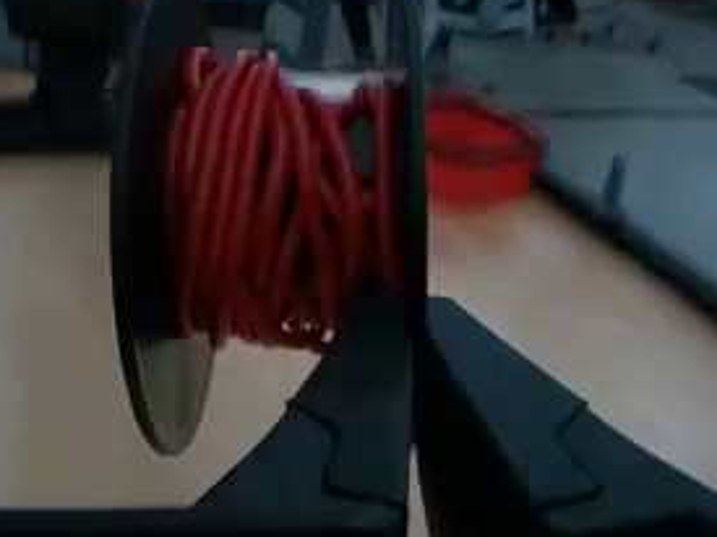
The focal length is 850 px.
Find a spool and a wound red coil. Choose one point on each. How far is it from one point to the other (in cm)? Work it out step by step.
Spool: at (168, 361), depth ≈ 11.6 cm
Wound red coil: at (277, 209), depth ≈ 11.3 cm
Gap in the image plane ≈ 2.6 cm
Depth gap = 11.6 - 11.3 = 0.3 cm
Straight-line distance = √(gap in the image plane² + depth gap²) = √(2.6² + 0.3²) = 2.6 cm
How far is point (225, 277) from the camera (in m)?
0.113
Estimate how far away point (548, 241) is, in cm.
63.8
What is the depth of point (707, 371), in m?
0.508
